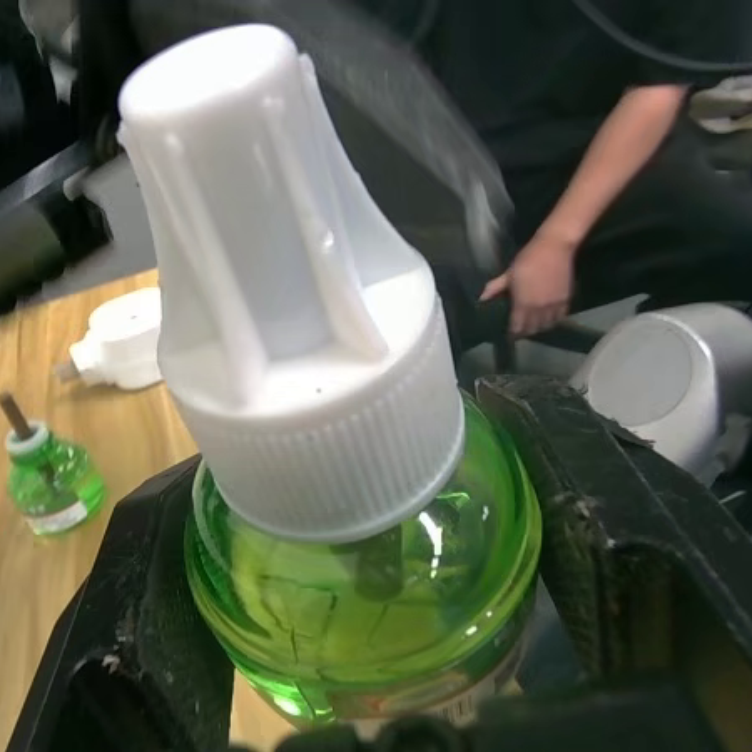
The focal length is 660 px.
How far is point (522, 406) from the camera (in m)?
0.078
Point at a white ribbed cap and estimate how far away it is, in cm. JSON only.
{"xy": [276, 284], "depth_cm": 5.7}
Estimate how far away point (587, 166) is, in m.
0.866
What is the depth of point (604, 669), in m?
0.065
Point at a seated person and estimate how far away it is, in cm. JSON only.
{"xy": [635, 186], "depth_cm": 88.5}
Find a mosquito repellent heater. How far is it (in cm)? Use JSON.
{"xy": [121, 346], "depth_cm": 41.6}
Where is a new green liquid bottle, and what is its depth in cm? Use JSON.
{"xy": [360, 570], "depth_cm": 6.6}
